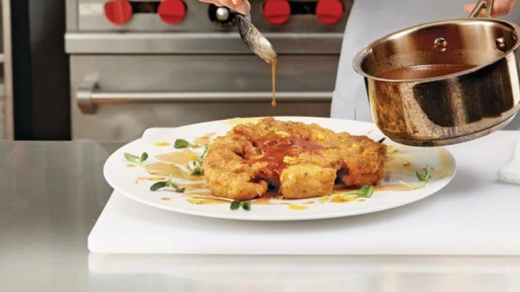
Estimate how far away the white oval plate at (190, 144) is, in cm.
176.5
